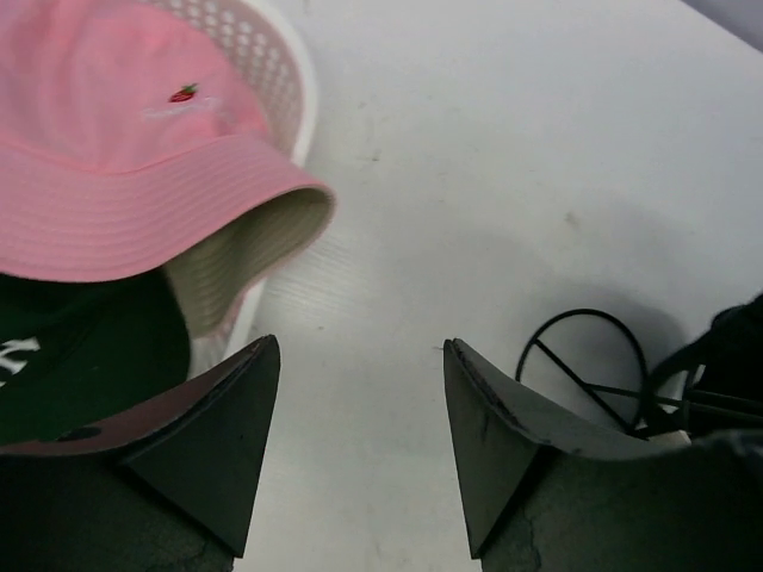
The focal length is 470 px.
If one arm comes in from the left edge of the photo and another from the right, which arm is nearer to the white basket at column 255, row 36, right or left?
left
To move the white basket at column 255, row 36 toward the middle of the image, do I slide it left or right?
right
